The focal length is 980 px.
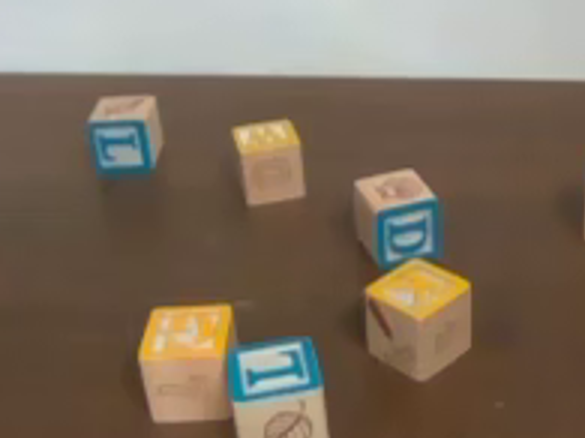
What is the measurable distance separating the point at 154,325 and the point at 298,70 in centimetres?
30.8

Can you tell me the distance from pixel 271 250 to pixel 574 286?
0.14 metres

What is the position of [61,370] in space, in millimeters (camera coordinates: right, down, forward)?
(-88, 59, 402)

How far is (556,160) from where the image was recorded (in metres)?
0.51

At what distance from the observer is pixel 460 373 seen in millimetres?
371

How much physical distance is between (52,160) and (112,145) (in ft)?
0.16

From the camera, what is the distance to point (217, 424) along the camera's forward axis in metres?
0.36

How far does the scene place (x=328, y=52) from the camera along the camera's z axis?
628mm

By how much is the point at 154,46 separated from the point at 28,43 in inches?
3.34

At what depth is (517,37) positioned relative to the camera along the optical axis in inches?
23.42

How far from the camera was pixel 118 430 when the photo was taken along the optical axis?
0.37m

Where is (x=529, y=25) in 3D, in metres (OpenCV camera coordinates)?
(0.148, -0.120, 0.588)

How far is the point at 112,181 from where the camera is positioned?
536mm

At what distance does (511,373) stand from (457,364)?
0.85 inches

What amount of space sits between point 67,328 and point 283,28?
0.27m

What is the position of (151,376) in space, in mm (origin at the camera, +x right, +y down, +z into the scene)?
(-48, 55, 357)

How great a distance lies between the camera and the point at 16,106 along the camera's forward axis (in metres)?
0.64

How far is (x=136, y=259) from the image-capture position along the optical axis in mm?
468
